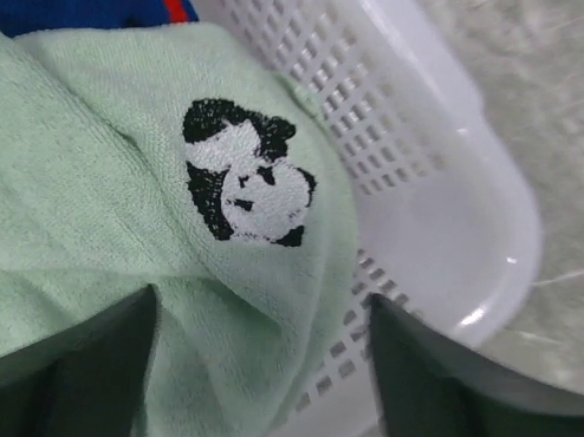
Side to side, the width of the panda at (251, 196) is about two inches.
From where the picture was taken, the panda at (251, 196) is about seven inches away.
Seen from the camera, the green towel at (85, 167) lies at a depth of six inches.
